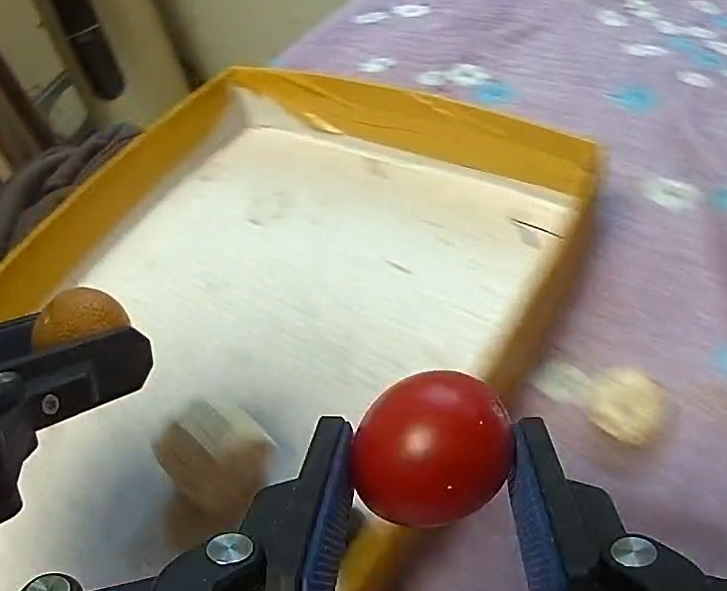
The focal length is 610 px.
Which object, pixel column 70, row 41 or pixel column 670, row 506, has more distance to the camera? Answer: pixel column 70, row 41
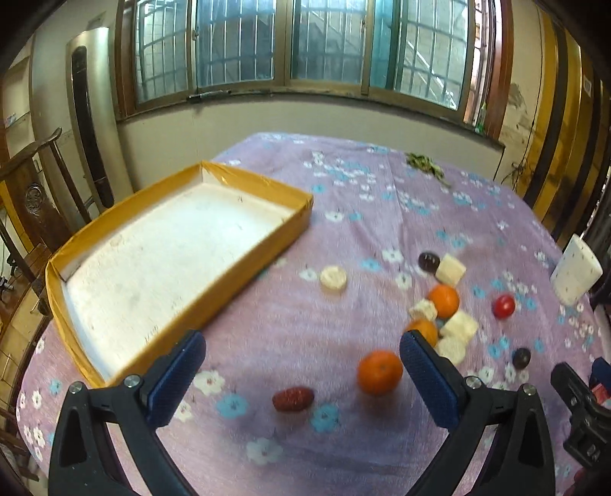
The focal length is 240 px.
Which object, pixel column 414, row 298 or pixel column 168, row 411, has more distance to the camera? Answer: pixel column 414, row 298
